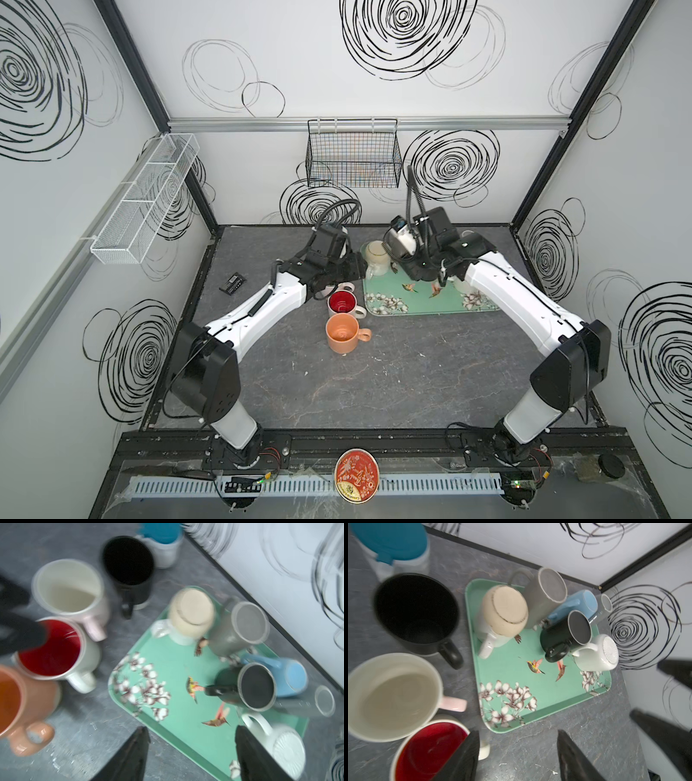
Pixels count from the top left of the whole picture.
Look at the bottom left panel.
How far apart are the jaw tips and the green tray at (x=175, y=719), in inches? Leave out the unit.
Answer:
9.0
